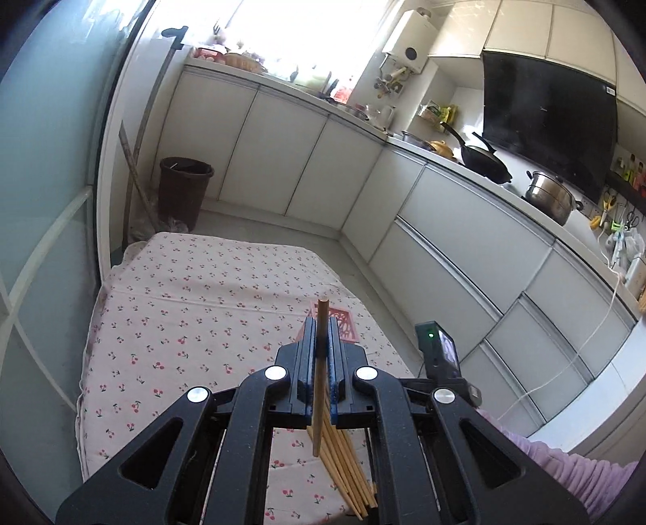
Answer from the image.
Taking depth into account, point 522,240 and the pink perforated holder at 348,325 are 71.6 cm apart.
Taking depth into account, the table at 194,307 and the dark bin at 184,190 are 68.0 cm apart.
Taking depth into account, point 433,376 and point 344,224 are 143.7 cm apart.
Taking depth into account, point 293,223 and point 459,384 are 138.3 cm apart.
Taking depth into account, point 533,227 and point 131,330 are 109.8 cm apart.
